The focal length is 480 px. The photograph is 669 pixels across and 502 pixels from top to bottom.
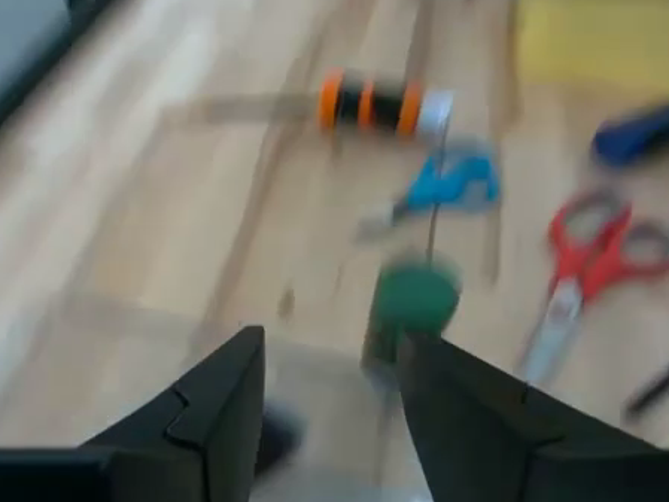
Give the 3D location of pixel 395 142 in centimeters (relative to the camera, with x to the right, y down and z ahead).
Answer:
(4.7, -8.6, 39.1)

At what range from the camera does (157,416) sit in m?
0.06

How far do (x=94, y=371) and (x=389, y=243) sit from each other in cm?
20.3

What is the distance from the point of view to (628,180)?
373 mm

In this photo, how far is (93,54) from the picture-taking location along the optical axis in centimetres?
45.1

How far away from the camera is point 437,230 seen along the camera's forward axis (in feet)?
1.12

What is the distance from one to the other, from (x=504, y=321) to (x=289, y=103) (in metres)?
0.25

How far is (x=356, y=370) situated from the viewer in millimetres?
279

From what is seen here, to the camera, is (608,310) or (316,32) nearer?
(608,310)

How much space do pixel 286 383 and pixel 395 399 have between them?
0.06 m

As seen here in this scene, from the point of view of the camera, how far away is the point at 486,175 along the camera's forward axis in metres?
0.37

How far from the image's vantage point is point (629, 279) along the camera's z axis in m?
0.32

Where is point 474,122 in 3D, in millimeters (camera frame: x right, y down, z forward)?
(113, -105, 408)

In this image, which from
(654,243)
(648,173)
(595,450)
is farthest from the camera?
(648,173)

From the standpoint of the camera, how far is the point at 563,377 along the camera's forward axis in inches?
11.12

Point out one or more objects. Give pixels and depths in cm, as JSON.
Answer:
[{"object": "green pot", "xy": [413, 291], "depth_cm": 19.6}]

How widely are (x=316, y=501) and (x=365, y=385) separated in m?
0.07

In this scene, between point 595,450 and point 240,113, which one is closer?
point 595,450
